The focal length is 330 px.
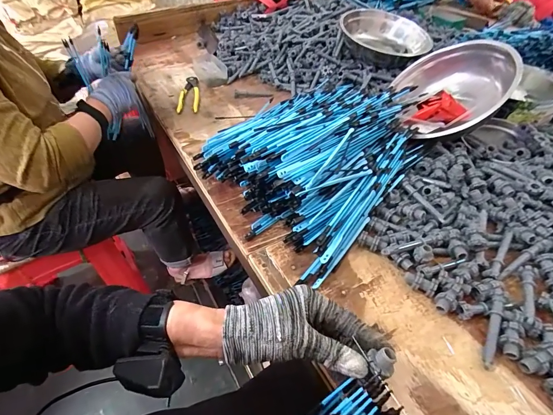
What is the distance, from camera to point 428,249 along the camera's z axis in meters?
0.47

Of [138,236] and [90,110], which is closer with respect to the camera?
[90,110]

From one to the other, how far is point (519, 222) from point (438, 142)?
0.19 metres

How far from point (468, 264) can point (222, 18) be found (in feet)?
3.62

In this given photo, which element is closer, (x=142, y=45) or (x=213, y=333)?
(x=213, y=333)

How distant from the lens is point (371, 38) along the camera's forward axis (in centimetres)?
93.4

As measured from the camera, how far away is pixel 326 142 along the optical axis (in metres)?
0.54

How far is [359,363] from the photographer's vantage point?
28.7cm

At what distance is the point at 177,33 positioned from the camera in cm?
111.5

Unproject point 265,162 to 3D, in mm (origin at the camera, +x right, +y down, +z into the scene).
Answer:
(-18, -67, 496)

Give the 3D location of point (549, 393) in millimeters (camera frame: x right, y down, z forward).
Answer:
(282, 195, 383)

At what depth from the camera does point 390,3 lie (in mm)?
1298

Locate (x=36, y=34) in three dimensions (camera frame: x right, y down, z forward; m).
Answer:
(-1.432, -1.031, 1.844)

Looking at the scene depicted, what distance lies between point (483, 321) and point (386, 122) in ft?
1.08

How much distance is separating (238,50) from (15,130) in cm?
65.6

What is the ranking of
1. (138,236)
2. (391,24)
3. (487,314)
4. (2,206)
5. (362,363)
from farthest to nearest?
(138,236), (391,24), (2,206), (487,314), (362,363)

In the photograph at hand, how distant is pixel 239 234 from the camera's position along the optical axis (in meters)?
0.52

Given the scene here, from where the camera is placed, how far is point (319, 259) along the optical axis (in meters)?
0.47

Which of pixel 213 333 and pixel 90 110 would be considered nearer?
pixel 213 333

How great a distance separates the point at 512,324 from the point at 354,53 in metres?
0.73

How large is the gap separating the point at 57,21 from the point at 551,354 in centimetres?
252.2

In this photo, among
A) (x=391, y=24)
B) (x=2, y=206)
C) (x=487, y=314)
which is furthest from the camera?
(x=391, y=24)

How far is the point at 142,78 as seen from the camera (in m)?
0.91
